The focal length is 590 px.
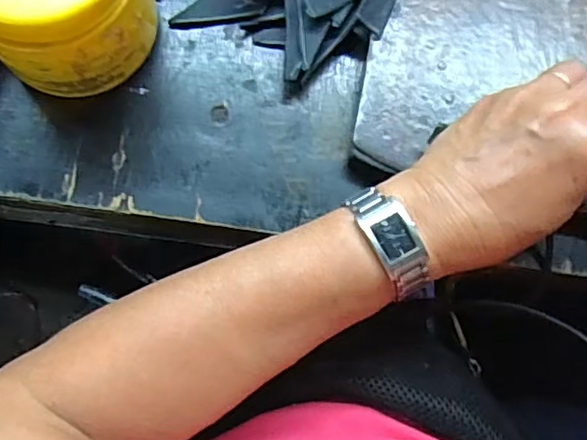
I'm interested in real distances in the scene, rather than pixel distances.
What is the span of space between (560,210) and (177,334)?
184mm

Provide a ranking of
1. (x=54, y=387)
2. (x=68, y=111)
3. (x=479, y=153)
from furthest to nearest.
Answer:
(x=68, y=111) > (x=479, y=153) > (x=54, y=387)

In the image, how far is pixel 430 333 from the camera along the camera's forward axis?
38.3 cm

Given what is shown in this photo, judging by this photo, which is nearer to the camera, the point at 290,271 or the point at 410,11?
the point at 290,271

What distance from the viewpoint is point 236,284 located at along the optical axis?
10.78 inches

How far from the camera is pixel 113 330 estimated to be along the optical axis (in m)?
0.265

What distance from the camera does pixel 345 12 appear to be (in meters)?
0.348

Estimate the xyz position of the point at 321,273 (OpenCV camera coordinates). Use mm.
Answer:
(12, 25, 274)

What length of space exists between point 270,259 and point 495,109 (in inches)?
5.08

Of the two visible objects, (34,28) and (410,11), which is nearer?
(34,28)

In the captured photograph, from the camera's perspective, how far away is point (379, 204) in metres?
0.280

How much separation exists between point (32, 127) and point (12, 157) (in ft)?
0.071

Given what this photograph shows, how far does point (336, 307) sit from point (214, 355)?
62mm

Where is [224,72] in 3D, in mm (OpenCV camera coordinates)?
(-42, -89, 360)

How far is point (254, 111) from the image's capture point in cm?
35.8

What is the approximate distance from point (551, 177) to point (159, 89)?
22.2cm

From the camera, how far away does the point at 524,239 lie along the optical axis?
282mm

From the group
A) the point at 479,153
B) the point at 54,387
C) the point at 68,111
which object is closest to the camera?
the point at 54,387

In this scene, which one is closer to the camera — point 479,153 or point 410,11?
point 479,153

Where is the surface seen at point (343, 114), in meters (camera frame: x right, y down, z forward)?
(0.030, -0.063, 0.361)

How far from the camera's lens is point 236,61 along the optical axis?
1.184ft

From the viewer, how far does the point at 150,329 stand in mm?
264

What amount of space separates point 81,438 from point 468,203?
20.4 cm
